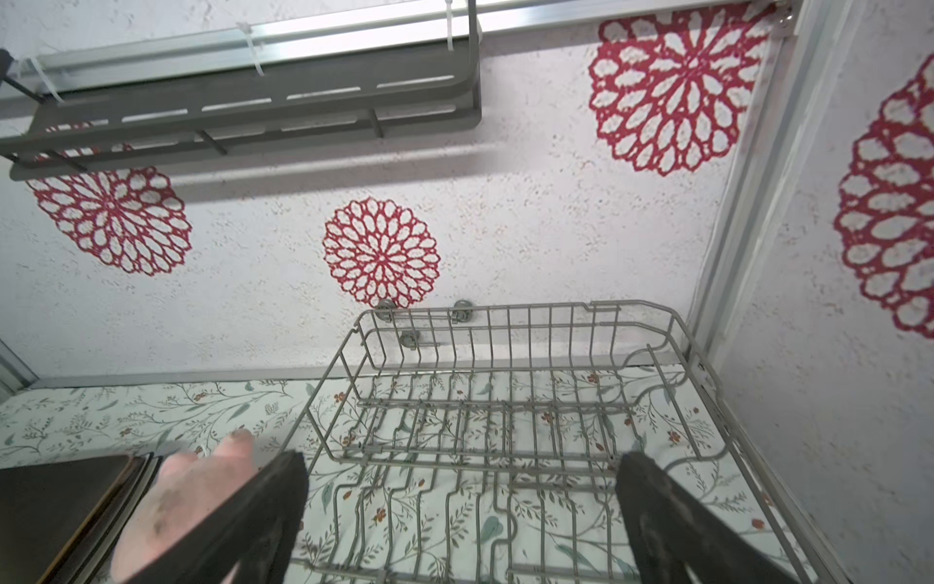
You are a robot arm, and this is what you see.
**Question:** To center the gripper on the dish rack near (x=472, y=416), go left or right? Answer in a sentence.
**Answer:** For alignment with the dish rack near (x=472, y=416), the direction of travel is right.

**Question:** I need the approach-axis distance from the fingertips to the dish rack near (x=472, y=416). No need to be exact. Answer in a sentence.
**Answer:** To be level with the dish rack near (x=472, y=416), the gripper must still advance 0.25 meters.

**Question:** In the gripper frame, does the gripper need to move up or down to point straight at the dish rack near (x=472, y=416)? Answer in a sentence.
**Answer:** To aim directly at the dish rack near (x=472, y=416), the end effector must shift, in its own frame, down.

